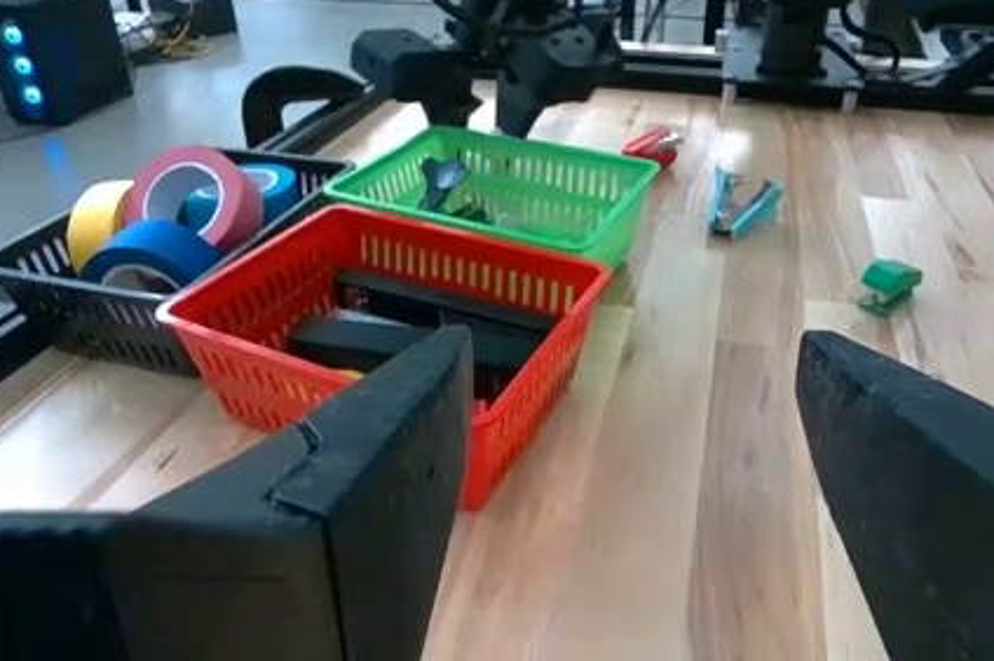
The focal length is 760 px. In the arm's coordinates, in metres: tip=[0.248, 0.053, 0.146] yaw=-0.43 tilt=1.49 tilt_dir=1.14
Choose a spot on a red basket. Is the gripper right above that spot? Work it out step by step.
Red basket: at (233, 312)
Where the gripper would land: below the image
Offset right in the image ≈ -0.159 m
Offset up in the image ≈ 0.198 m
Image right, in the arm's axes = (cos(yaw), sin(yaw)) = (cos(-0.43), sin(-0.43)) = (0.909, -0.417)
Image up, in the arm's axes = (-sin(yaw), cos(yaw)) = (0.417, 0.909)
Move = offset right × image right + offset up × image up = -0.159 × (0.909, -0.417) + 0.198 × (0.417, 0.909) = (-0.062, 0.246) m
Goal = tip + move = (0.248, 0.053) + (-0.062, 0.246) = (0.186, 0.299) m
Length of the move = √((-0.062)² + 0.246²) = 0.254 m
Lined up (within 0.02 m)? 0.254 ≥ 0.02, so no
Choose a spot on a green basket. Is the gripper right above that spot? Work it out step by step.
Green basket: at (561, 193)
Where the gripper would land: below the image
Offset right in the image ≈ -0.017 m
Offset up in the image ≈ 0.339 m
Image right, in the arm's axes = (cos(yaw), sin(yaw)) = (cos(-0.43), sin(-0.43)) = (0.909, -0.417)
Image up, in the arm's axes = (-sin(yaw), cos(yaw)) = (0.417, 0.909)
Move = offset right × image right + offset up × image up = -0.017 × (0.909, -0.417) + 0.339 × (0.417, 0.909) = (0.126, 0.315) m
Goal = tip + move = (0.248, 0.053) + (0.126, 0.315) = (0.374, 0.368) m
Length of the move = √(0.126² + 0.315²) = 0.339 m
Lined up (within 0.02 m)? 0.339 ≥ 0.02, so no
